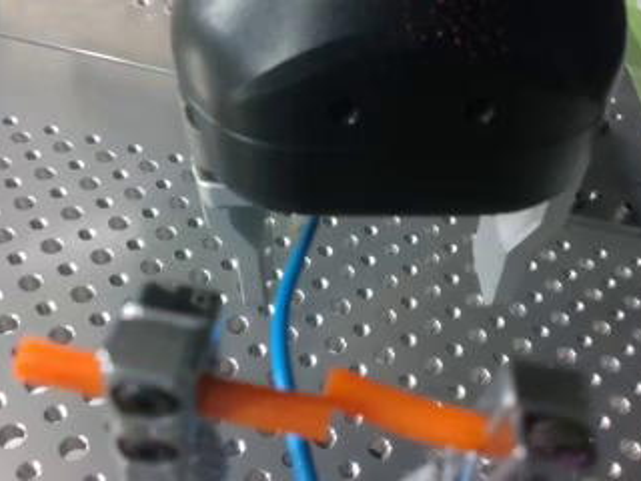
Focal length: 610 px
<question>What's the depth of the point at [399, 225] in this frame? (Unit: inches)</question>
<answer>11.7 in</answer>
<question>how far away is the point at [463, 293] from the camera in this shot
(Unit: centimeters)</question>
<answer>27.3 cm</answer>
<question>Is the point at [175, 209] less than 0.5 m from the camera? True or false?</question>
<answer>True</answer>
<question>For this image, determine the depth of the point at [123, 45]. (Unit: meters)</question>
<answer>0.360 m</answer>
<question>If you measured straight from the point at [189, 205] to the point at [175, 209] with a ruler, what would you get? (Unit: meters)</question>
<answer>0.007 m</answer>
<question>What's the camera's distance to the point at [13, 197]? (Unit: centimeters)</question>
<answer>26.4 cm</answer>
